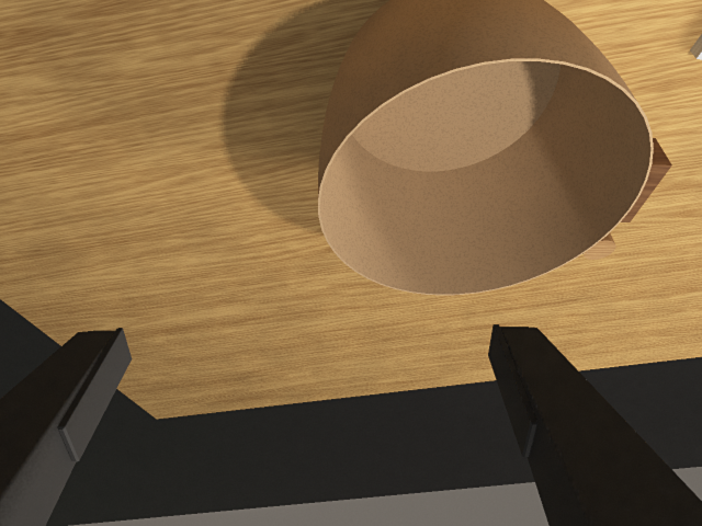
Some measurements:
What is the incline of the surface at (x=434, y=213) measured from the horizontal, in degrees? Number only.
80

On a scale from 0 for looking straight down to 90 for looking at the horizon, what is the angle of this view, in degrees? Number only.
53

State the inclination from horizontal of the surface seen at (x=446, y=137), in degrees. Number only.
0

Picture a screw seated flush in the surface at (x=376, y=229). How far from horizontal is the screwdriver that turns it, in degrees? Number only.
6

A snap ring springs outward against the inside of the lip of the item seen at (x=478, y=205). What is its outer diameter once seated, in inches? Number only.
8

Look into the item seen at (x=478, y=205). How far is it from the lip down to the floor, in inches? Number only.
5

